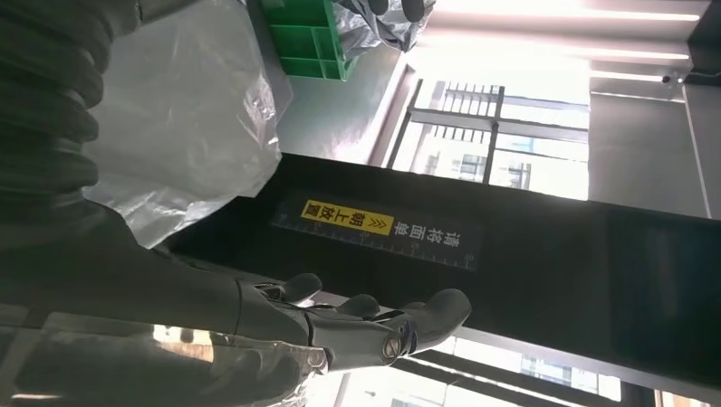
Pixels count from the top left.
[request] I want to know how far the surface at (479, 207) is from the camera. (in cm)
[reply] 18.0 cm
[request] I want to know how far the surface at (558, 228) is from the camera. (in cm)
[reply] 16.5 cm
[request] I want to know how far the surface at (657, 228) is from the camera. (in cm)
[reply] 15.6 cm
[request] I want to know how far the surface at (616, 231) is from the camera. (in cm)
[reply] 15.9 cm
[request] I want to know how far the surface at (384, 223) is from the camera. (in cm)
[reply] 18.7 cm
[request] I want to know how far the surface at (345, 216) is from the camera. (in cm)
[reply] 19.4 cm
